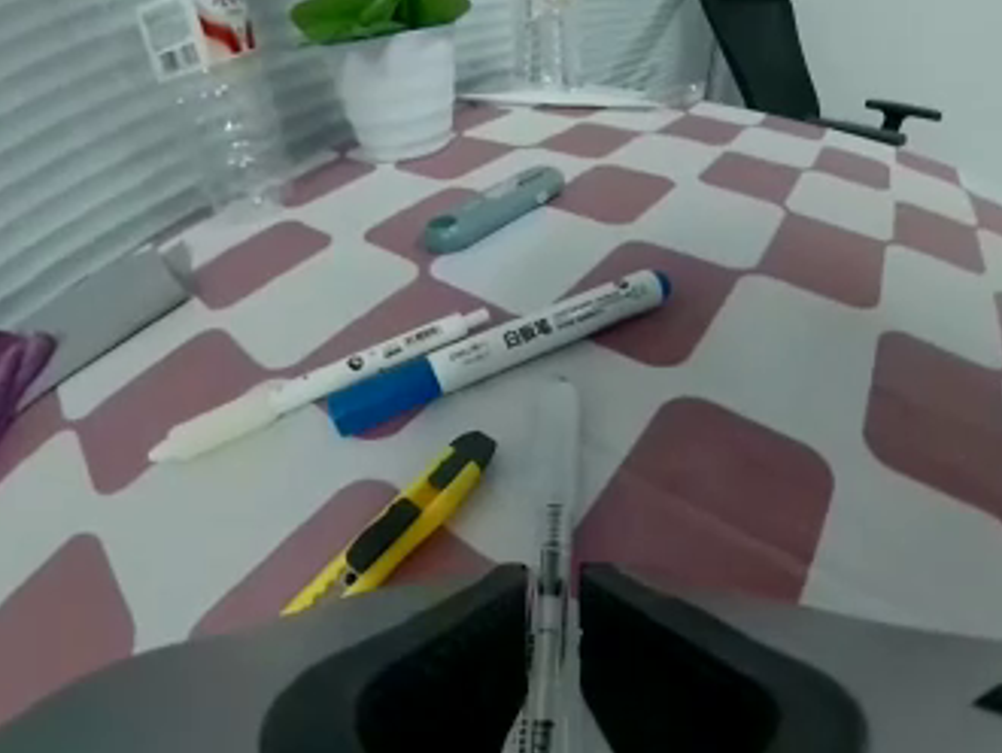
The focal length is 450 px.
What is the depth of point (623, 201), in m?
0.282
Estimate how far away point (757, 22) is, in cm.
114.8
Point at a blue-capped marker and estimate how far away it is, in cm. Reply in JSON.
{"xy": [584, 314], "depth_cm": 17.9}
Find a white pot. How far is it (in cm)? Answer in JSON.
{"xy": [396, 80], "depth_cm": 29.9}
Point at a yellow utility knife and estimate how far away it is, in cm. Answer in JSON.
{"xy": [456, 475], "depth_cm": 13.2}
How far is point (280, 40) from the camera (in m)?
0.330
